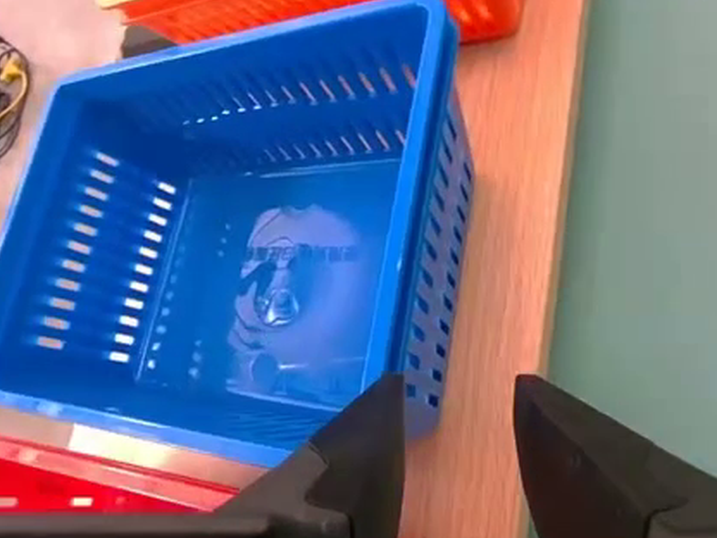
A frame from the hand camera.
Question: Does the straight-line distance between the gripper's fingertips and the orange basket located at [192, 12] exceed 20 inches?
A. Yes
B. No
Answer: B

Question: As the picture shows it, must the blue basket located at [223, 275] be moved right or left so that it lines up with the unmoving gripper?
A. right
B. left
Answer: A

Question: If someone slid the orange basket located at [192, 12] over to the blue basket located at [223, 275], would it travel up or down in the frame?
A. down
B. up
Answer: A

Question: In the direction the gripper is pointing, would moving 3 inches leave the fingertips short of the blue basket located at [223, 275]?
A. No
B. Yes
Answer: B

